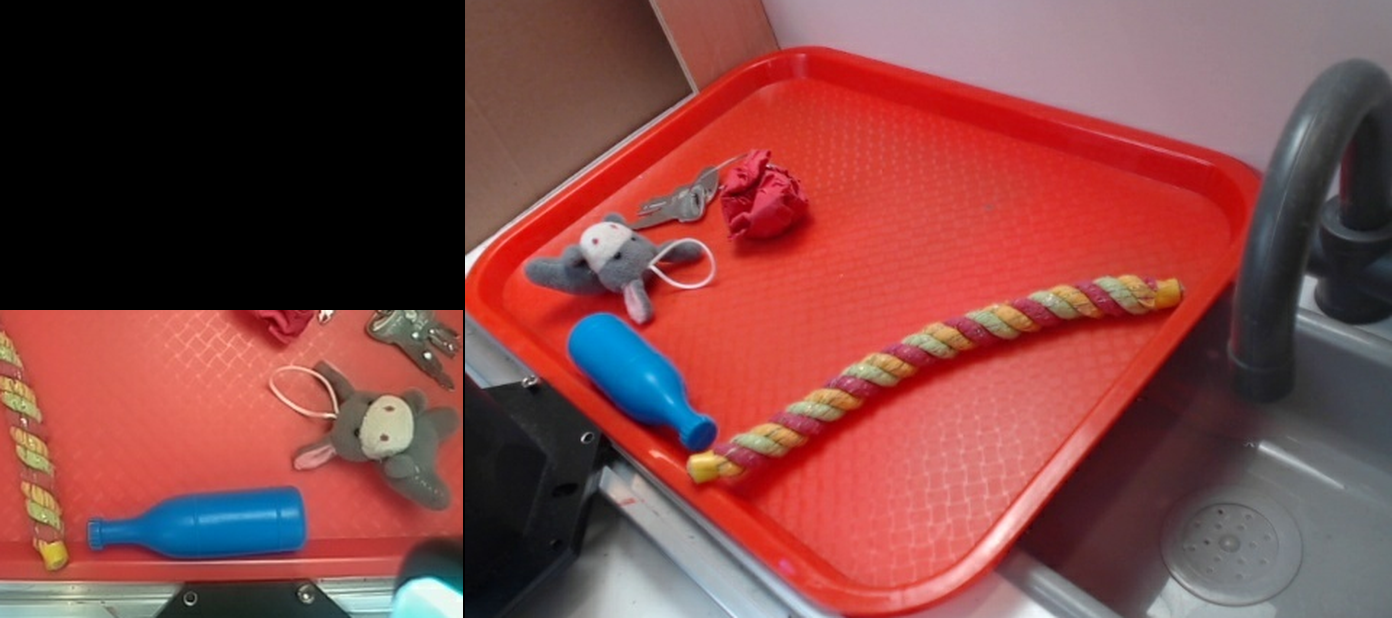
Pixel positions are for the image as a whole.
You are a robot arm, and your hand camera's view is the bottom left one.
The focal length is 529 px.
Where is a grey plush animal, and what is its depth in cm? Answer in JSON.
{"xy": [386, 435], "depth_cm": 26.6}
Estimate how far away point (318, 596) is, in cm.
26.4
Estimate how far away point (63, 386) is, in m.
0.288
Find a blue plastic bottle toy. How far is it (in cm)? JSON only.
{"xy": [203, 521], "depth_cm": 25.5}
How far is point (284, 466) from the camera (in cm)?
28.4
